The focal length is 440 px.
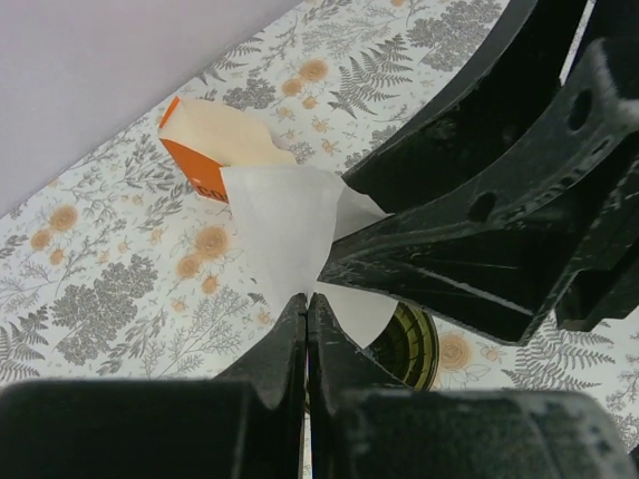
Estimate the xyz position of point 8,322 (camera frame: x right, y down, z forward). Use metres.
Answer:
(-0.398, 0.106, 0.545)

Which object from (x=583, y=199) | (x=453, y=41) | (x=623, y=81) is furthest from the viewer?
(x=453, y=41)

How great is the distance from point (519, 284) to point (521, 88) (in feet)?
0.199

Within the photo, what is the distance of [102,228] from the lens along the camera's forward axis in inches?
22.77

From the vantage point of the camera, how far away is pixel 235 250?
0.547m

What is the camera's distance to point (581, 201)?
0.100 m

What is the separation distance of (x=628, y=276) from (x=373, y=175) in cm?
9.1

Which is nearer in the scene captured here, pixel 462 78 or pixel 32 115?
pixel 462 78

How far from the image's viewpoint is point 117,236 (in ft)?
1.875

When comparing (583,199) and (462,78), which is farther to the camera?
(462,78)

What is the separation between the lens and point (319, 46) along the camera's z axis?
2.133 ft

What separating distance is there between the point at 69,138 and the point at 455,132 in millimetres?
601

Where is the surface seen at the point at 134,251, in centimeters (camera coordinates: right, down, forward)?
(-24.0, 1.5, 56.1)

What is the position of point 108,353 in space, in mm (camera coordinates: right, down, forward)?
(-254, 138, 516)

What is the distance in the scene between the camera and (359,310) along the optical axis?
200 mm

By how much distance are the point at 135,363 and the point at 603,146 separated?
531 mm

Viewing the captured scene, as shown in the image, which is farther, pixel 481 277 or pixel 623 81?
pixel 481 277

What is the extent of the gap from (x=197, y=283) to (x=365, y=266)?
418 millimetres

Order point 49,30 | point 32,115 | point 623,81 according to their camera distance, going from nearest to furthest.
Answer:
point 623,81, point 49,30, point 32,115

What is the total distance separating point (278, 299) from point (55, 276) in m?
0.514

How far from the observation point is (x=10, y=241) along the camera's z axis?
588 mm

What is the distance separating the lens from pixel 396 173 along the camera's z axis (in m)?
0.169

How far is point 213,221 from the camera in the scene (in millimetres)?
564
